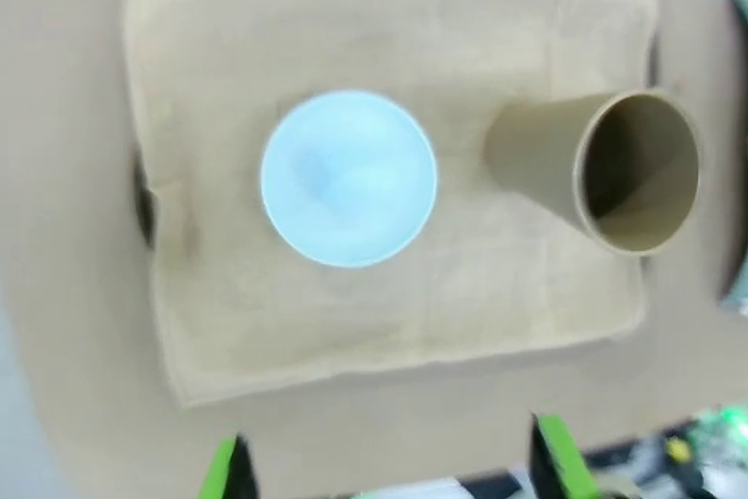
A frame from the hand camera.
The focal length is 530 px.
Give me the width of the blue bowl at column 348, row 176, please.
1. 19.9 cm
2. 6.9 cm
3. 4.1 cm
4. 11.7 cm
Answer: 4.
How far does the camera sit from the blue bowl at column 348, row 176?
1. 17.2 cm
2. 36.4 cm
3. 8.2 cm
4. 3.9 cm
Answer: 2.
